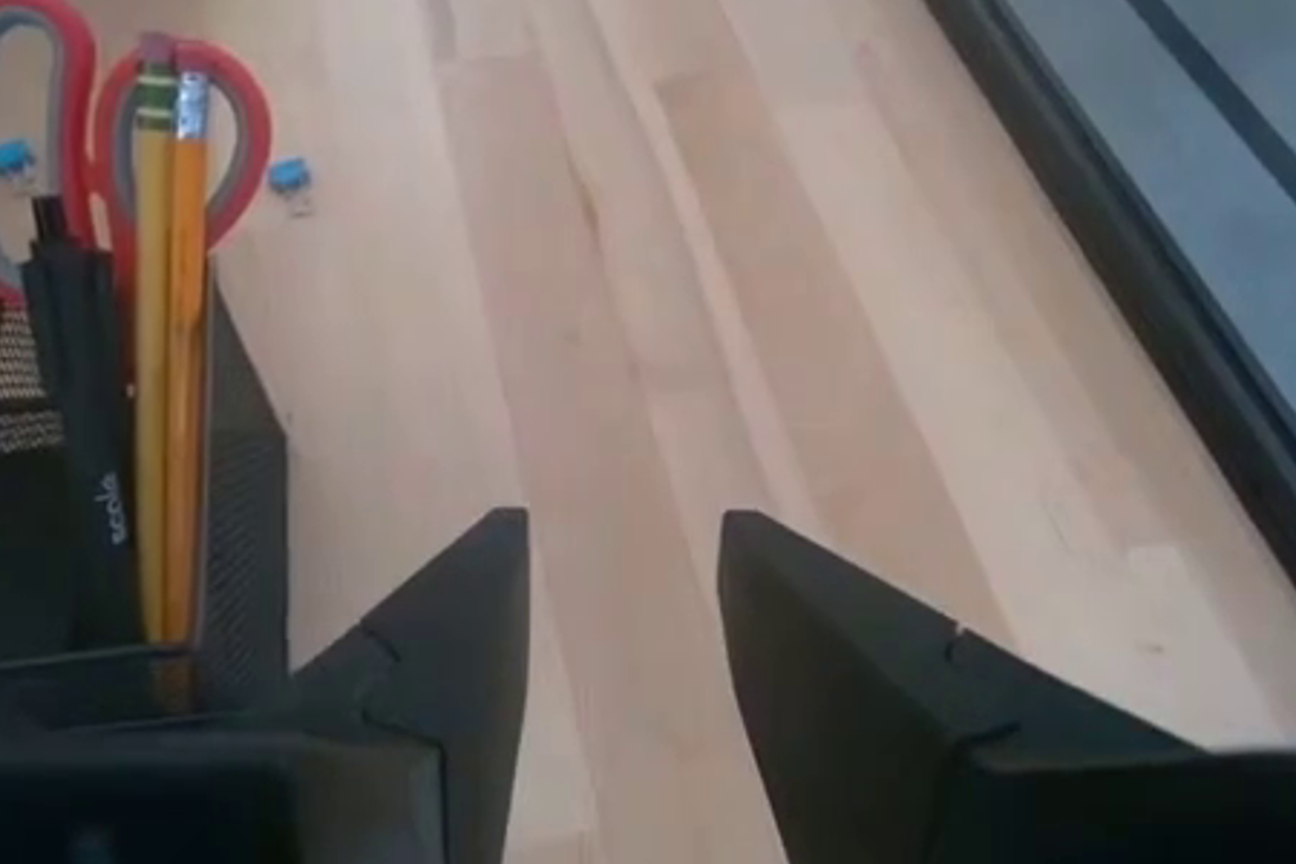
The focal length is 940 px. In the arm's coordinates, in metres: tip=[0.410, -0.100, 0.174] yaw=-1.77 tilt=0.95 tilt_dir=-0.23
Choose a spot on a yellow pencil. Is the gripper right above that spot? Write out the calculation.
Yellow pencil: pixel (156, 84)
Going straight down, the gripper lands at: (537, 850)
Error right in the image ≈ -0.091 m
Error up in the image ≈ 0.131 m
Image right, in the arm's axes = (cos(yaw), sin(yaw)) = (cos(-1.77), sin(-1.77)) = (-0.198, -0.980)
Image up, in the arm's axes = (-sin(yaw), cos(yaw)) = (0.980, -0.198)
Move = error right × image right + error up × image up = -0.091 × (-0.198, -0.980) + 0.131 × (0.980, -0.198) = (0.146, 0.063) m
New position = tip + move = (0.410, -0.100) + (0.146, 0.063) = (0.556, -0.037) m
Distance to move = √(0.146² + 0.063²) = 0.159 m
Lined up (within 0.02 m)? 0.159 ≥ 0.02, so no
